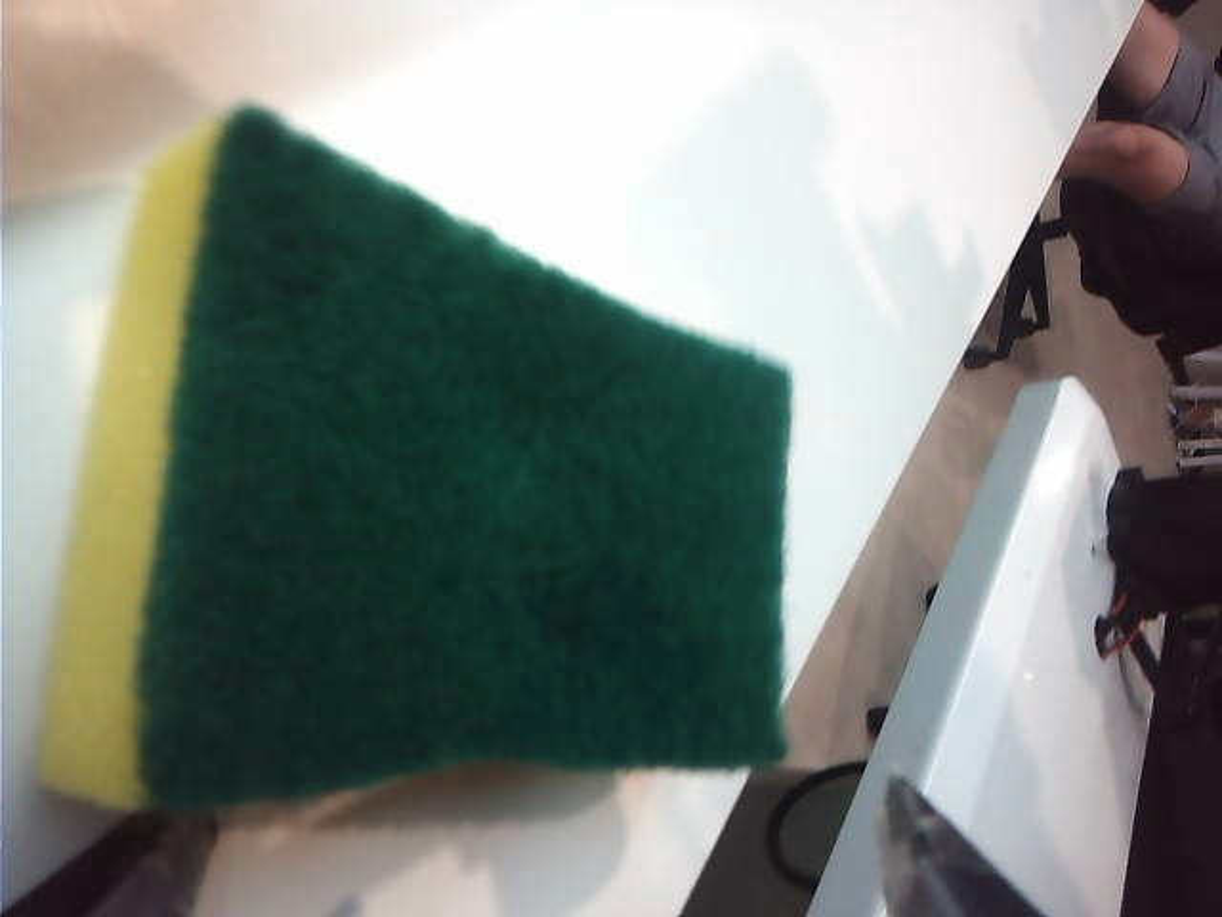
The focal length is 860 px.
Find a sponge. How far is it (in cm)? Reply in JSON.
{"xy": [422, 507], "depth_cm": 9.8}
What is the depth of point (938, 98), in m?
0.297
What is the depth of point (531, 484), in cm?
11.1
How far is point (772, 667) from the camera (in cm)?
14.2
